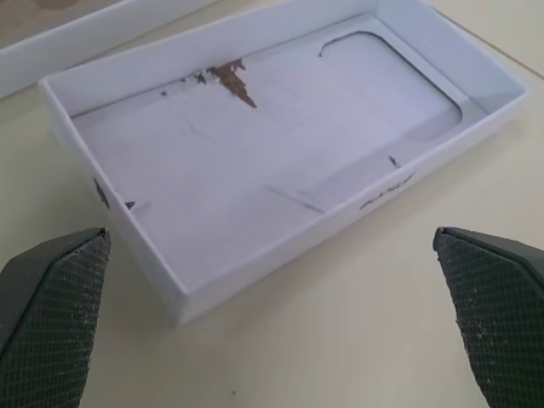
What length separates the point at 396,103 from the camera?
0.269 meters

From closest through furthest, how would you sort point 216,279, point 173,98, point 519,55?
point 216,279
point 173,98
point 519,55

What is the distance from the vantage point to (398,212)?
0.724 feet

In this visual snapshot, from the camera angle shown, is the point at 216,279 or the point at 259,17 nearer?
the point at 216,279

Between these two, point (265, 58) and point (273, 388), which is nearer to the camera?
point (273, 388)

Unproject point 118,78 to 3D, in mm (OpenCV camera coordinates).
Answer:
(-69, -57, 209)

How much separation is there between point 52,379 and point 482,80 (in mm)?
267

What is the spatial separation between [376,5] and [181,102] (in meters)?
0.146

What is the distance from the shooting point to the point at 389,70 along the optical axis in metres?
0.282

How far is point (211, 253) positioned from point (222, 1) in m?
0.168

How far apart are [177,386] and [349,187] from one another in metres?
0.119

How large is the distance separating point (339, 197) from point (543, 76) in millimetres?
181

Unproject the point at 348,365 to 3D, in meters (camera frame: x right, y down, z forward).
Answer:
(0.028, 0.059, 0.177)

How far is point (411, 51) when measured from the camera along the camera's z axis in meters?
0.291

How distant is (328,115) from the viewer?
0.252 meters

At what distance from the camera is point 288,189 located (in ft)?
0.716

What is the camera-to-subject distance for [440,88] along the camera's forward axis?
0.911 ft

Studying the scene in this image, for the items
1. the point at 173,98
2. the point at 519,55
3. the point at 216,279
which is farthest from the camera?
the point at 519,55

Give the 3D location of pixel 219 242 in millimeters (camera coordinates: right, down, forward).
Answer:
(-21, 16, 192)

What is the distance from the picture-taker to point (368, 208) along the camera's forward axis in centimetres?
21.0

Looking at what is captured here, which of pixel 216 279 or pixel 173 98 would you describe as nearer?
pixel 216 279

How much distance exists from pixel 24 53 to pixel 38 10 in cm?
6.0

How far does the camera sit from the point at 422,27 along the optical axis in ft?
0.930
